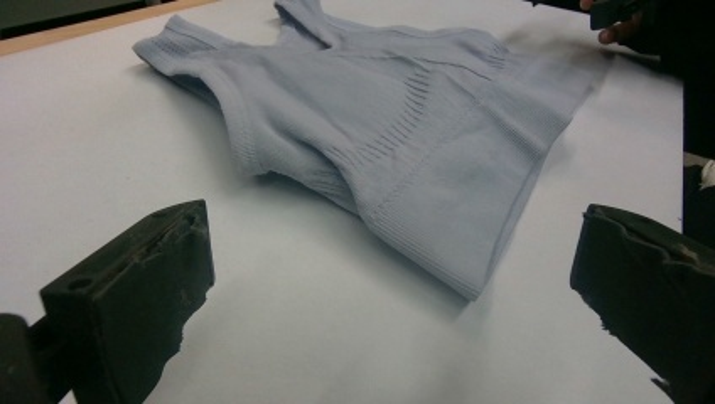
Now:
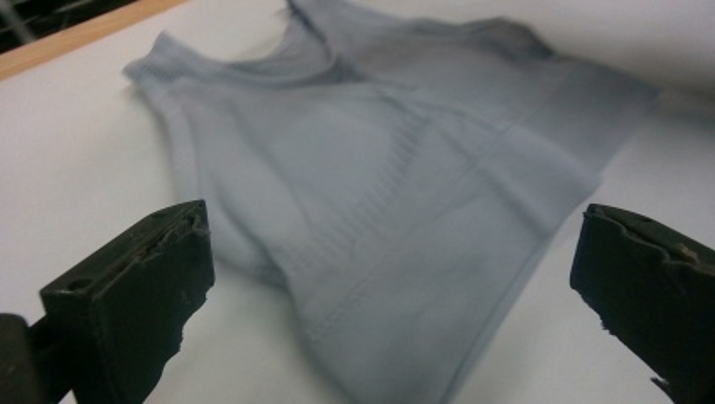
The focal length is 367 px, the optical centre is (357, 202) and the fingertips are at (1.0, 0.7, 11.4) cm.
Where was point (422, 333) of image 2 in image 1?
[462, 216]
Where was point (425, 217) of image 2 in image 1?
[446, 137]
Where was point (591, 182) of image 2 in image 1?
[567, 117]
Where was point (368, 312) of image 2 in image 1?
[417, 197]
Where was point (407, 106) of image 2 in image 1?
[415, 62]
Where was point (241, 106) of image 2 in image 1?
[269, 60]
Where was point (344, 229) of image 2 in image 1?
[383, 142]
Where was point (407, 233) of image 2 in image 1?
[434, 146]
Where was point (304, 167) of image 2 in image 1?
[337, 101]
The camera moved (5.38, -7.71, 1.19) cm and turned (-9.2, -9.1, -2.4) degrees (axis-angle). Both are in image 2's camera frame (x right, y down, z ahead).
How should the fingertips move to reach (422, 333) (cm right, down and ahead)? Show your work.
Match in image 1: (462, 216)
Lens distortion: small
Corrected for the turn = (462, 216) rotated by (9.2, 9.1, 2.4) degrees = (530, 162)
Shift in y = 162 - 333 = -171 px
Pixels from centre = 162 - 202 = -40 px
Depth = (focal length * move down - pixels from centre * move ahead) / shift = (367 * (-7.71) - (-40) * 1.19) / (-171) = (-2829.57 - (-47.6)) / (-171) = -2781.97 / (-171) = 16.3 cm
Right of the camera = (x - centre x) * depth / focal length = (422 - 357) * 16.3 / 367 = 2.9 cm
Down from the camera = (y - centre y) * depth / focal length = (333 - 202) * 16.3 / 367 = 5.8 cm
Offset = (right, down, depth) - fingertips = (2.9, 5.8, 16.3) - (1.0, 0.7, 11.4) = (1.9, 5.1, 4.9) cm
Between the fingers? no
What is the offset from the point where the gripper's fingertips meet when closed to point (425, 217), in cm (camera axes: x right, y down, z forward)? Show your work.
Match in image 1: (446, 137)
Lens distortion: small
Corrected for the turn = (446, 137) rotated by (9.2, 9.1, 2.4) degrees = (521, 74)
Shift in y = 74 - 217 = -143 px
Pixels from centre = 74 - 202 = -128 px
Depth = (focal length * move down - pixels from centre * move ahead) / shift = (367 * (-7.71) - (-128) * 1.19) / (-143) = (-2829.57 - (-152.32)) / (-143) = -2677.25 / (-143) = 18.7 cm
Right of the camera = (x - centre x) * depth / focal length = (425 - 357) * 18.7 / 367 = 3.5 cm
Down from the camera = (y - centre y) * depth / focal length = (217 - 202) * 18.7 / 367 = 0.8 cm
Offset = (right, down, depth) - fingertips = (3.5, 0.8, 18.7) - (1.0, 0.7, 11.4) = (2.5, 0.1, 7.3) cm
Between the fingers? no
